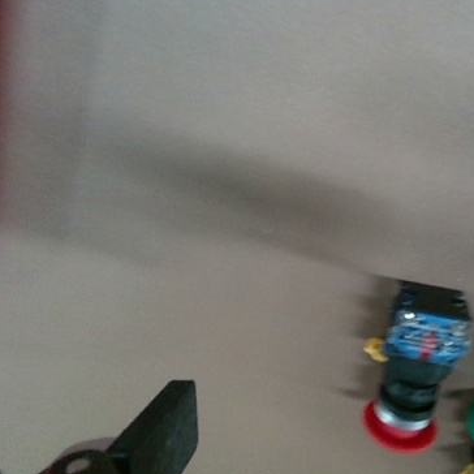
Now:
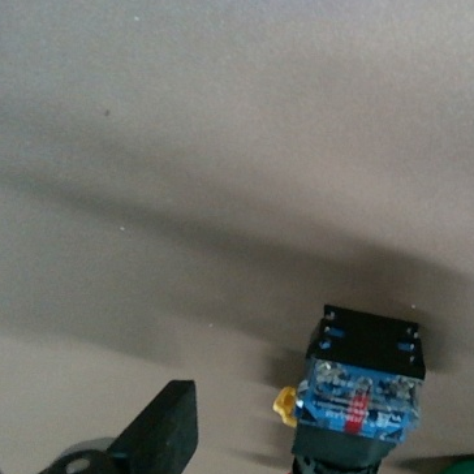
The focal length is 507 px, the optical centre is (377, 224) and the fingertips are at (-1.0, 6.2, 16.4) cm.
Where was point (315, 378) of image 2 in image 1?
[400, 324]
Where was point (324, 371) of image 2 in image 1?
[407, 319]
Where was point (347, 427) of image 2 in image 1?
[421, 357]
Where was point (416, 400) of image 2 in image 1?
[467, 336]
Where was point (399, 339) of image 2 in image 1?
[452, 299]
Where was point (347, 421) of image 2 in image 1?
[421, 352]
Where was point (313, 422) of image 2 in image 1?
[399, 354]
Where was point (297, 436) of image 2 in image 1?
[387, 365]
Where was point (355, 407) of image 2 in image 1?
[426, 343]
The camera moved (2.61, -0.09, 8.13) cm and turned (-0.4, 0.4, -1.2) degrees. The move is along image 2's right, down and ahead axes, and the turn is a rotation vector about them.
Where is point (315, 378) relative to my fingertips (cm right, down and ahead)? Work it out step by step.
Match in image 1: (400, 324)
Lens distortion: small
With the camera's turn undone = (400, 324) rotated by (0.4, -0.4, 1.2) degrees = (394, 321)
Shift in x = 394 − 315 = 79 px
Pixels from centre = 394 − 377 = 17 px
Depth = (focal length × move right − pixels from centre × move ahead) / shift = (507 × 2.61 − 17 × 8.13) / 79 = (1323.27 − 138.21) / 79 = 1185.06 / 79 = 15.0 cm
Right of the camera = (x − centre x) × depth / focal length = (315 − 377) × 15.0 / 507 = -1.8 cm
Down from the camera = (y − centre y) × depth / focal length = (378 − 224) × 15.0 / 507 = 4.6 cm
Offset = (right, down, depth) − fingertips = (-1.8, 4.6, 15.0) − (-1.0, 6.2, 16.4) = (-0.8, -1.6, -1.4) cm
Between the fingers? no
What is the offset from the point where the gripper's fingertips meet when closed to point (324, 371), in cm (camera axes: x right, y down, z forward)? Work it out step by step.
Match in image 1: (407, 319)
Lens distortion: small
With the camera's turn undone = (407, 319) rotated by (0.4, -0.4, 1.2) degrees = (401, 316)
Shift in x = 401 − 324 = 77 px
Pixels from centre = 401 − 377 = 24 px
Depth = (focal length × move right − pixels from centre × move ahead) / shift = (507 × 2.61 − 24 × 8.13) / 77 = (1323.27 − 195.12) / 77 = 1128.15 / 77 = 14.7 cm
Right of the camera = (x − centre x) × depth / focal length = (324 − 377) × 14.7 / 507 = -1.5 cm
Down from the camera = (y − centre y) × depth / focal length = (371 − 224) × 14.7 / 507 = 4.3 cm
Offset = (right, down, depth) − fingertips = (-1.5, 4.3, 14.7) − (-1.0, 6.2, 16.4) = (-0.5, -1.9, -1.7) cm
Between the fingers? no
